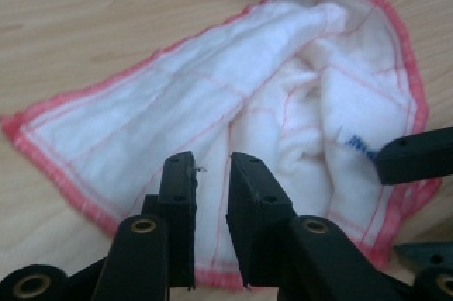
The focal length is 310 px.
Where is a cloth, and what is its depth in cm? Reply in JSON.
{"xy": [289, 87], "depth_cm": 18.1}
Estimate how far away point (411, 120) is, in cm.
16.1
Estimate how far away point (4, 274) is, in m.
0.128
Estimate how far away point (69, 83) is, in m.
0.191
